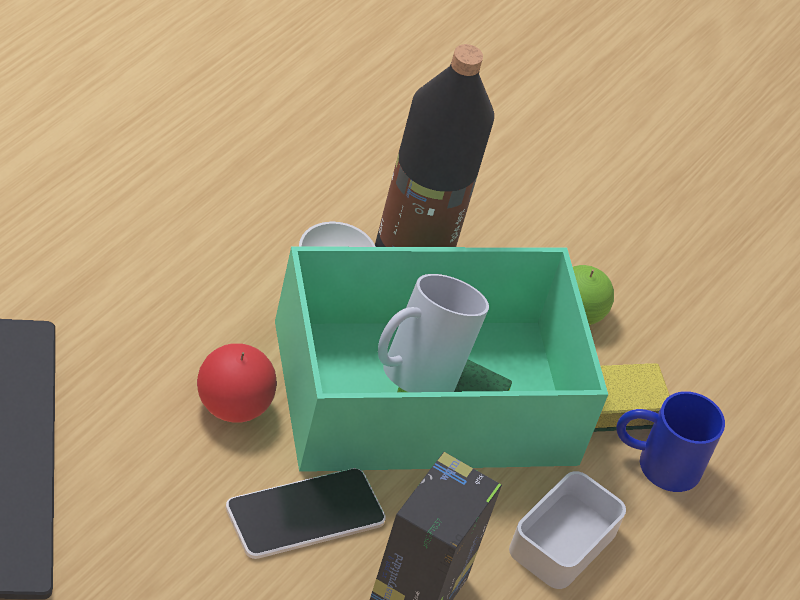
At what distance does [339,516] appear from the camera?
2.20 meters

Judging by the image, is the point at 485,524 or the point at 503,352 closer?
the point at 485,524

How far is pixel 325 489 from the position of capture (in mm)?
2216

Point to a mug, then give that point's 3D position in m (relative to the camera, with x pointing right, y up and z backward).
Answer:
(677, 439), at (0.284, -0.143, -2.250)

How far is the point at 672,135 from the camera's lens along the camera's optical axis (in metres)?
2.68

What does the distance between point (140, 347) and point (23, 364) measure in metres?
0.13

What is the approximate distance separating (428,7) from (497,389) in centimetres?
64.5

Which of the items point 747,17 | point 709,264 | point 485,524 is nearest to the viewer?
point 485,524

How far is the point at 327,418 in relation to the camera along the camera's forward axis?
2.17 meters

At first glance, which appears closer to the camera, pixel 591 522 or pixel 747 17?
pixel 591 522

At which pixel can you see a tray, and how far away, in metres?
(567, 529), 2.246 metres

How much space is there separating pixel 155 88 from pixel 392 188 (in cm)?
36.5

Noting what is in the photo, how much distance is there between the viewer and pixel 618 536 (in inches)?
88.81

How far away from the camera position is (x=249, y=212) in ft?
8.07

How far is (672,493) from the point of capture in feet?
7.57

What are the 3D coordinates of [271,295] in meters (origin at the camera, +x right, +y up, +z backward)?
(-0.139, 0.005, -2.385)

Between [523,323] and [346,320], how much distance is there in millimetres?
201

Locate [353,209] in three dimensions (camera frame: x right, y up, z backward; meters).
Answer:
(-0.053, 0.103, -2.494)

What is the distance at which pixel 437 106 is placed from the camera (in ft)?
7.39
